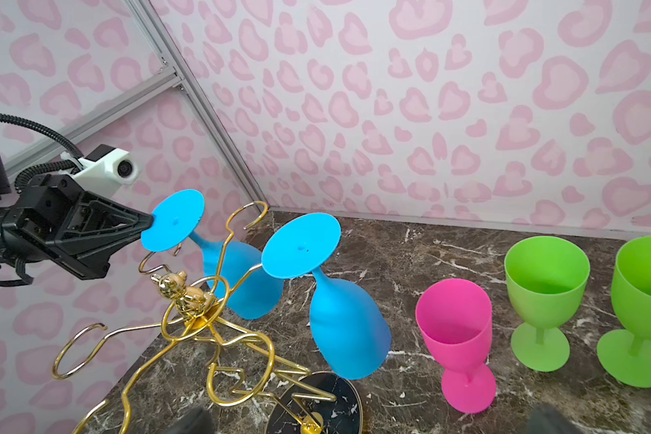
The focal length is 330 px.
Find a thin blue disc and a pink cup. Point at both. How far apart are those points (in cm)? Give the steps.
Thin blue disc: at (301, 246), depth ≈ 29.5 cm
Pink cup: at (453, 307), depth ≈ 39.9 cm
Offset in the image plane ≈ 18.0 cm
Depth offset = 39.9 − 29.5 = 10.4 cm
Distance = √(offset in the image plane² + depth offset²) = √(18.0² + 10.4²) = 20.8 cm
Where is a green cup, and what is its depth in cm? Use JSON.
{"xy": [547, 266], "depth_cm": 40.2}
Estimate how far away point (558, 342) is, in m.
0.462
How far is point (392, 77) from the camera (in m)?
0.584
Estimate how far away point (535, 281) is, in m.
0.416
